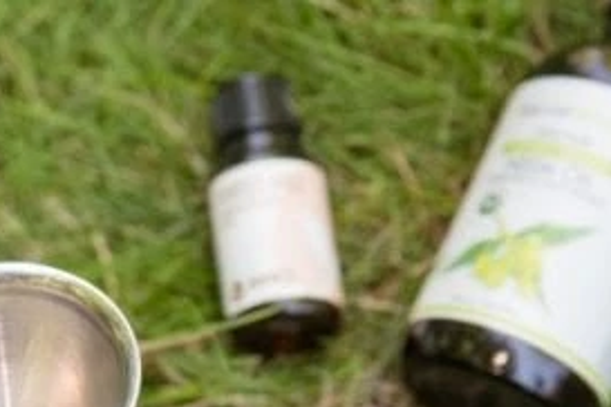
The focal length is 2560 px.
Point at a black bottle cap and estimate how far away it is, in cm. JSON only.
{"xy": [254, 106], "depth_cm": 62.0}
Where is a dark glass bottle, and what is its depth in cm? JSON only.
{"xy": [271, 222], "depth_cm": 60.8}
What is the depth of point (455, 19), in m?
0.650
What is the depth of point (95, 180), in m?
0.649
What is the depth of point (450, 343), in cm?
58.5
